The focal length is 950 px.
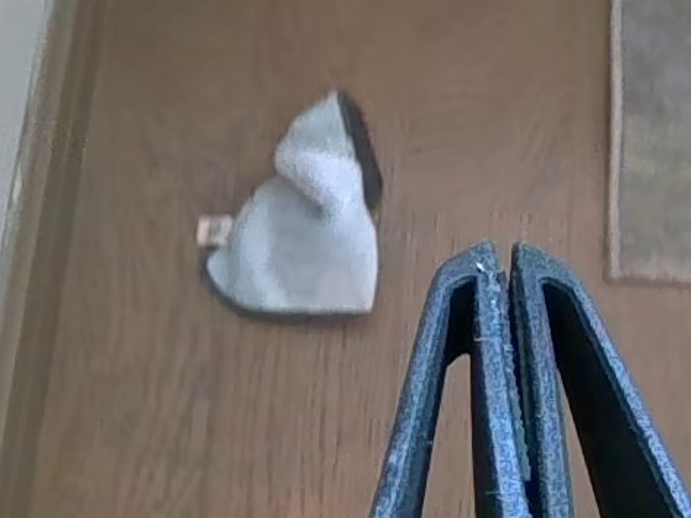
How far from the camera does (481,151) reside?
73.7 centimetres

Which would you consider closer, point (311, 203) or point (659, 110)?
point (311, 203)

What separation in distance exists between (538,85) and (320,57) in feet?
0.563

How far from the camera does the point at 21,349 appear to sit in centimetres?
64.9

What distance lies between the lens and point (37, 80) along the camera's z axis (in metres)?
0.683

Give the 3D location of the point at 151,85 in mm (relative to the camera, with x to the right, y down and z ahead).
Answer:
(-149, -132, 761)

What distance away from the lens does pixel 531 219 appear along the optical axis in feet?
2.364

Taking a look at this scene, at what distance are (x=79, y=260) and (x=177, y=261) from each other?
0.235ft

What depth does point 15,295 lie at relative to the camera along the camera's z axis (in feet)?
2.118

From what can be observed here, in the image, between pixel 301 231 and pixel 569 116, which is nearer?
pixel 301 231

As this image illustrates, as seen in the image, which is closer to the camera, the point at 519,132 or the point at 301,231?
the point at 301,231

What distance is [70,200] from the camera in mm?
728

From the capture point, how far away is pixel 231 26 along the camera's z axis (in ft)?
2.534

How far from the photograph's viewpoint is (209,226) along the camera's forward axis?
28.49 inches

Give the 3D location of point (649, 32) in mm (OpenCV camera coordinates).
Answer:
(240, -178, 752)

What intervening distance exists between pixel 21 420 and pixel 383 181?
12.15 inches

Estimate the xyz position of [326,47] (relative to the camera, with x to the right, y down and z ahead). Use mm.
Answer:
(-14, -164, 765)

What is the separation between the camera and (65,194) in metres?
0.718

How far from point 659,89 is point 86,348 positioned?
475 millimetres

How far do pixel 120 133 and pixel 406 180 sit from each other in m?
0.221

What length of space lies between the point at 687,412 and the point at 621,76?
0.266 m
